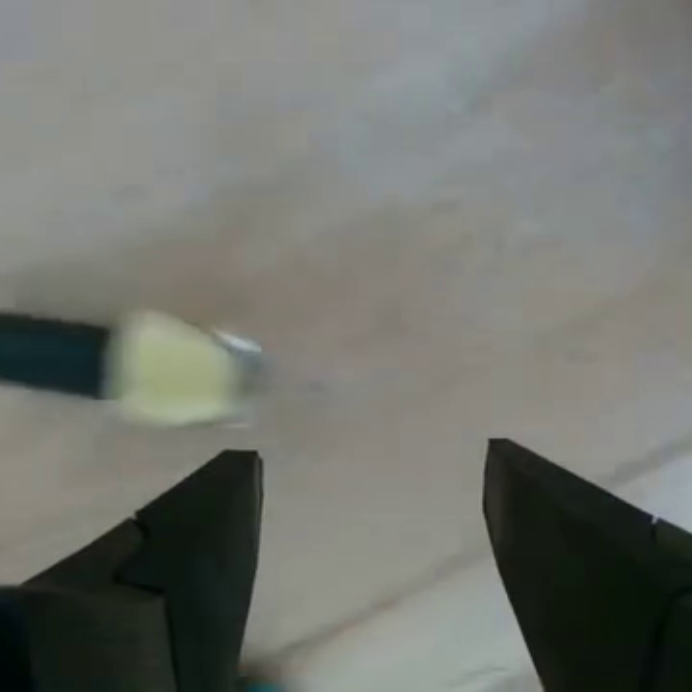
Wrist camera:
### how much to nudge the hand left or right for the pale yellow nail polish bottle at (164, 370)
About 1.7 inches to the left.

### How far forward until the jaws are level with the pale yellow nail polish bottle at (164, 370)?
The pale yellow nail polish bottle at (164, 370) is 1.4 inches ahead.

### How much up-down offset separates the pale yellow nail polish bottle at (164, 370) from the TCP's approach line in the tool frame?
Go 0.1 inches up.

